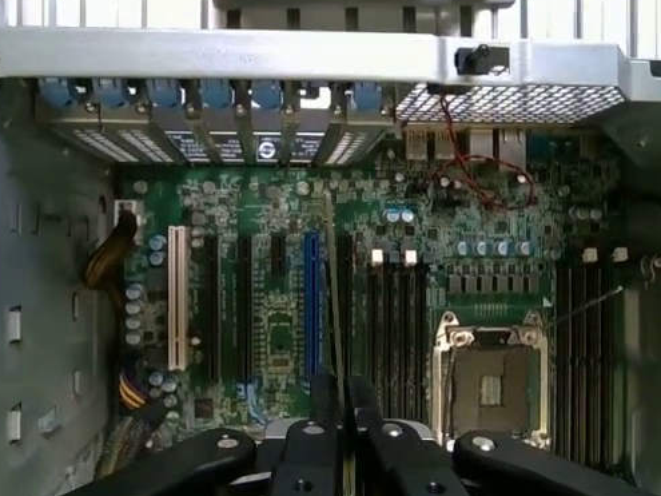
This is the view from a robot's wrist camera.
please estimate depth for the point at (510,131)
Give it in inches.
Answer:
I'd estimate 12.6 in.
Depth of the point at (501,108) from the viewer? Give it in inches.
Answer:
10.7 in.
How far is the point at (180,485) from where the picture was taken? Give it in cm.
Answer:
Roughly 9.0 cm from the viewpoint.
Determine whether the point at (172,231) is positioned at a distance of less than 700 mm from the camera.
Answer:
Yes.
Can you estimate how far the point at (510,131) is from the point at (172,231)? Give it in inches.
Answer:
8.3 in or so.
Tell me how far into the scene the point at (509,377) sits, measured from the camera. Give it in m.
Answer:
It's roughly 0.347 m from the lens.
